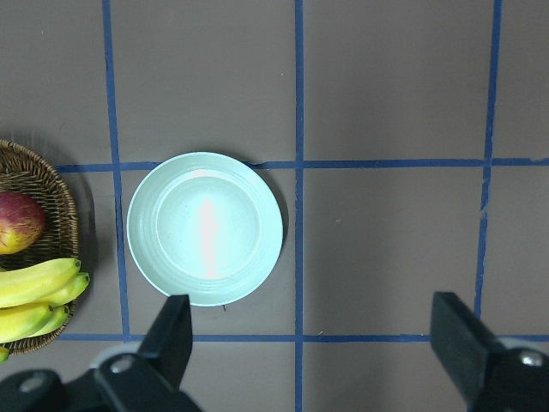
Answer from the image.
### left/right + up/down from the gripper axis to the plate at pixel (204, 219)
You'd move 12.0 centimetres to the left and 5.5 centimetres down.

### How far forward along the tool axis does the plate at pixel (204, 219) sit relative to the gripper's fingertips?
Approx. 35.7 centimetres.

